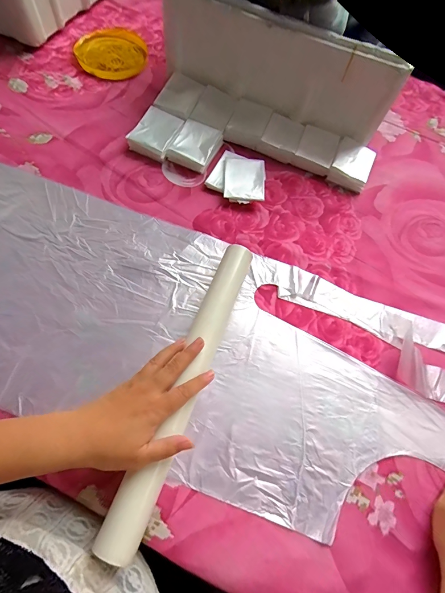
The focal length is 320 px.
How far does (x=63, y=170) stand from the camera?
498 mm

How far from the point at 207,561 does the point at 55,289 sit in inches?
14.04

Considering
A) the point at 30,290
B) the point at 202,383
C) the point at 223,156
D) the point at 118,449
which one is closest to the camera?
the point at 118,449

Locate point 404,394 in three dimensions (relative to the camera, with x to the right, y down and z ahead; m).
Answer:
(0.228, 0.123, 0.399)

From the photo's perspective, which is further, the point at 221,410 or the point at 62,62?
the point at 62,62

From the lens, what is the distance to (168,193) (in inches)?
19.90

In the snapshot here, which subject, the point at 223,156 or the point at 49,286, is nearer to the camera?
the point at 49,286

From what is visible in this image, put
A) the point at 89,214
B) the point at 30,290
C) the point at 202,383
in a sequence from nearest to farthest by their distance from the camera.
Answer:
the point at 202,383 < the point at 30,290 < the point at 89,214

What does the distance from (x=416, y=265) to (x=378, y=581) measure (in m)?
0.396

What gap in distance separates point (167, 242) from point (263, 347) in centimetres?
20.4

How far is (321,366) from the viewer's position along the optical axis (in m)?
0.405

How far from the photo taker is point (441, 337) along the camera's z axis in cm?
43.4

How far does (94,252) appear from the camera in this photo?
0.453 m

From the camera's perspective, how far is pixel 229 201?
494 mm

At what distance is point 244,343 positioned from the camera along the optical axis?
0.412m

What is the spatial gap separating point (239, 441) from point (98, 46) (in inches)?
28.77

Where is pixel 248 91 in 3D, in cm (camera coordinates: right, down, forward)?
(4.3, -34.3, 53.1)

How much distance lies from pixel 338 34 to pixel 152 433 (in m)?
0.571

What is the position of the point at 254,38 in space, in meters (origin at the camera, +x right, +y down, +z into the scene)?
(0.048, -0.388, 0.479)

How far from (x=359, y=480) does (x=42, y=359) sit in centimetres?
39.5

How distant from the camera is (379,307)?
44.6 cm

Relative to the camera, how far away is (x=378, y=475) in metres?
0.360
